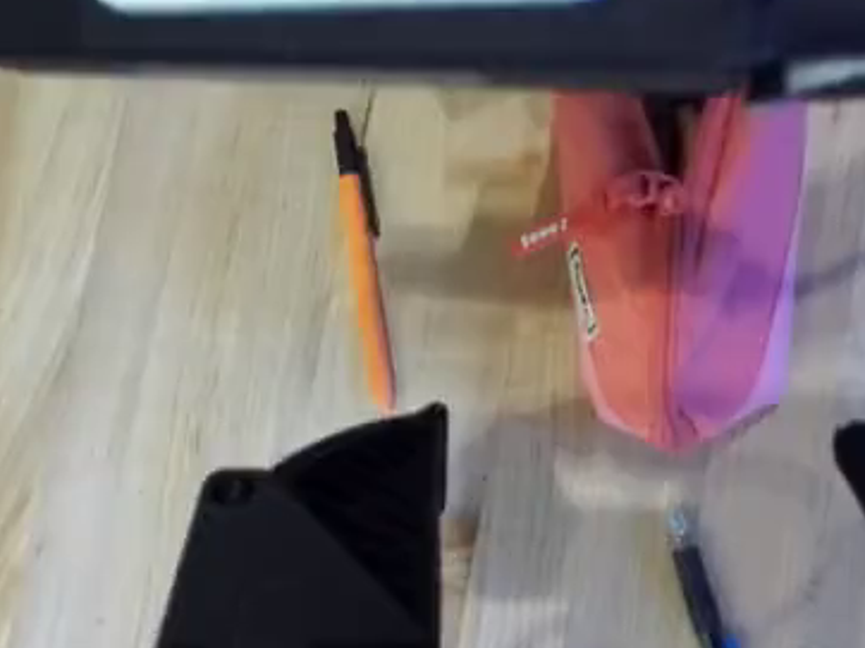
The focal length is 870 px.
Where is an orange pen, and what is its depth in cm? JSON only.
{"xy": [354, 209], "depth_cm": 41.0}
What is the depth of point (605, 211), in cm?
31.4
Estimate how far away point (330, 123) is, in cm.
42.8
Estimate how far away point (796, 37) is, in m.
0.100
